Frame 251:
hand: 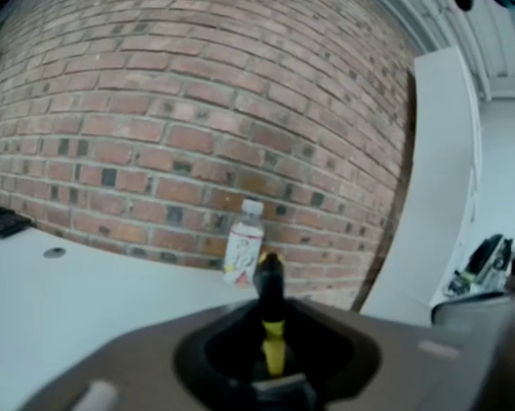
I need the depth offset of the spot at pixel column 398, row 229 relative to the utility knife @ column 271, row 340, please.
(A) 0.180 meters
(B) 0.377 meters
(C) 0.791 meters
B
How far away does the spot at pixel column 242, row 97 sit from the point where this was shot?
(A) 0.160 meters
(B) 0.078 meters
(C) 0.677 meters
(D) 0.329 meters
D
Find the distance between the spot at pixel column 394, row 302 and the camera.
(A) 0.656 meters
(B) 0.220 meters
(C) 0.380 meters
C
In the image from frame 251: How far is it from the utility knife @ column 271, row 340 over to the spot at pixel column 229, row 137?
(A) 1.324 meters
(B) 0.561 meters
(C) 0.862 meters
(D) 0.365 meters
D
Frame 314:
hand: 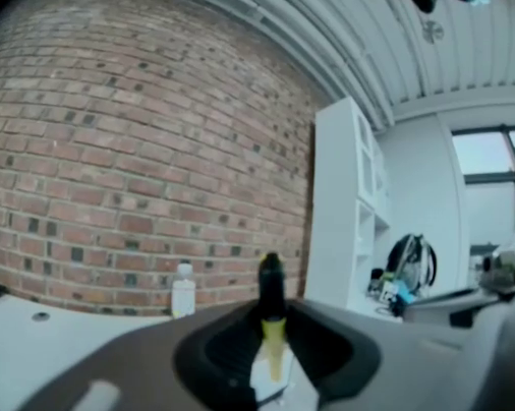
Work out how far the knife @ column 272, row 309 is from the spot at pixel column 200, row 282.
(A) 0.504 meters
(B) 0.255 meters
A
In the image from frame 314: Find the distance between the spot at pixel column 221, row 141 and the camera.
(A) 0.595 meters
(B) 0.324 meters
A
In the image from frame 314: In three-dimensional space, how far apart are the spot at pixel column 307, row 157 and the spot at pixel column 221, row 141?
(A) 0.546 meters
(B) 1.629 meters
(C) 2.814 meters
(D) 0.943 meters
A
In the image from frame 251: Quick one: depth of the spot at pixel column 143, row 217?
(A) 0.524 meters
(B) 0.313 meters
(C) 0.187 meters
B
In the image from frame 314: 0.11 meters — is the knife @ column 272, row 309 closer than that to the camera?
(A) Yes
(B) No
A
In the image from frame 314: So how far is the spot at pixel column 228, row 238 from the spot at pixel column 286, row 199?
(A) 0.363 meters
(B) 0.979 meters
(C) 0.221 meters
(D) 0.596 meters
A
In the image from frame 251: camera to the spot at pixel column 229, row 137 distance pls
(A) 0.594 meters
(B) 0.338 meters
B
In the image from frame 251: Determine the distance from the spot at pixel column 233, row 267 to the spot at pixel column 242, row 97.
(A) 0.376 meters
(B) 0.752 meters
A
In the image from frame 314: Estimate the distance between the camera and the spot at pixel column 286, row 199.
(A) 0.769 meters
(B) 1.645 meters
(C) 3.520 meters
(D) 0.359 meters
A
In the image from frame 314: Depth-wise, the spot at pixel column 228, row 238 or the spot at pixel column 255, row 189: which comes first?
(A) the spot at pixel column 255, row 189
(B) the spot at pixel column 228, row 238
B
